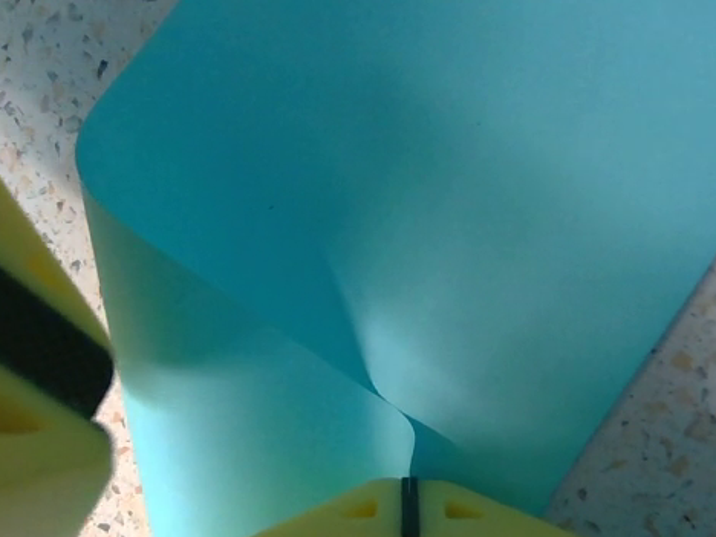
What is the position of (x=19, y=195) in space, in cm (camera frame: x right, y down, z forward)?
(-6.8, -1.5, 12.6)

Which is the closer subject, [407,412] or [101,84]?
[407,412]

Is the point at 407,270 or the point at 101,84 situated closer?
the point at 407,270

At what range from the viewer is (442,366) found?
9.2 cm

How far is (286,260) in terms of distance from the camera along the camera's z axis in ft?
0.335

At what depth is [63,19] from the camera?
122mm

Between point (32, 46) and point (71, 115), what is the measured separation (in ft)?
0.057

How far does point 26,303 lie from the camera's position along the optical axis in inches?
2.60

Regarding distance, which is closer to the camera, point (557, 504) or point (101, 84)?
point (557, 504)

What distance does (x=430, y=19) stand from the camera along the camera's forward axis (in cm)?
9.4

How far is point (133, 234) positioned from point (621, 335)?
8.6cm

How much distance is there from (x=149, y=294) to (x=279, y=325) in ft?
0.087

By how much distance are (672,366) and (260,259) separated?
0.067 meters

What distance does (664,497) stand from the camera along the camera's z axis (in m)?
0.081

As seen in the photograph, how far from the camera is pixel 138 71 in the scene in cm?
11.3

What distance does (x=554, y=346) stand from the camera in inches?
3.41

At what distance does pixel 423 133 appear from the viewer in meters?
0.094

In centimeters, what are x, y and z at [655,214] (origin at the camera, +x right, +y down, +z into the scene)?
(4.2, -0.8, 8.2)

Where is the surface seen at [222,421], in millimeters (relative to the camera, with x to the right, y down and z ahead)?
(-23, 27, 105)
